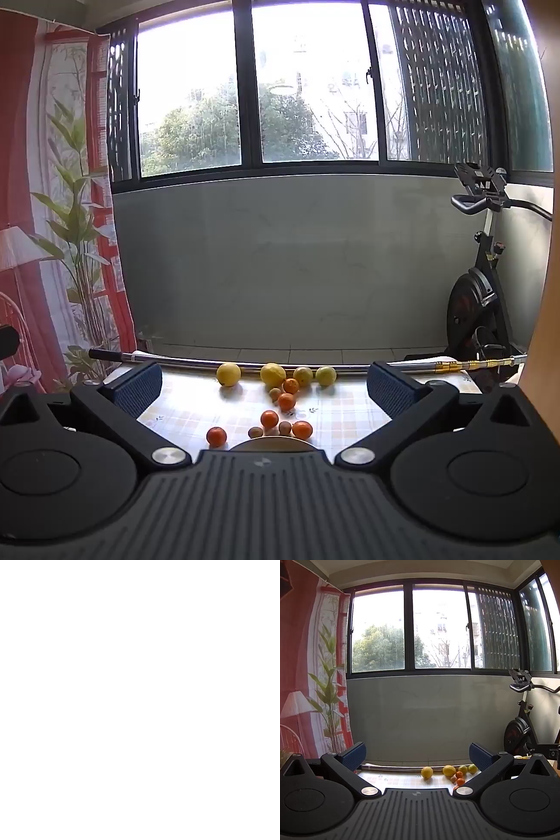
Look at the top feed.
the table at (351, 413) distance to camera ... 61 cm
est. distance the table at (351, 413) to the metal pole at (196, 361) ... 41 cm
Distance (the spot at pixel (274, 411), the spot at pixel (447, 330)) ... 127 cm
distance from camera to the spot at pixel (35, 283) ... 81 cm
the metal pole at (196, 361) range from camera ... 80 cm
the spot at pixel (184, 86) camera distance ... 165 cm
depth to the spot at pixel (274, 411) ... 63 cm
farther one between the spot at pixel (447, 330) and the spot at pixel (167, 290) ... the spot at pixel (167, 290)
